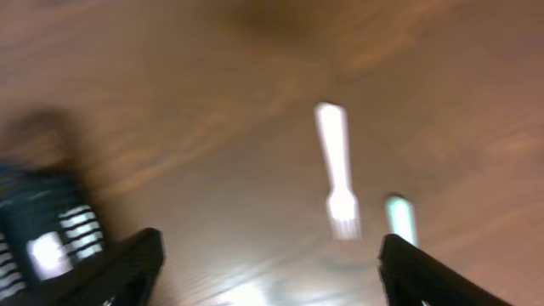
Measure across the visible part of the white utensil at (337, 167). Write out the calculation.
Actual size ≈ 16.3 cm
Edge pixels: (329, 103), (346, 238)
Size in the image = √((346 − 329)² + (238 − 103)²) = 136 px
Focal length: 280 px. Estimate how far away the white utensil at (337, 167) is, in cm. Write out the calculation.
Distance from the camera = focal length × actual size / size in the image = 280 × 16.3 / 136 = 33.6 cm
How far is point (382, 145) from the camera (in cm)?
32.9
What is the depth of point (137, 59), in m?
0.332
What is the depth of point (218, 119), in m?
0.331
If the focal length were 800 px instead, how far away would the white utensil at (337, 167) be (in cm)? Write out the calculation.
Distance from the camera = focal length × actual size / size in the image = 800 × 16.3 / 136 = 95.9 cm
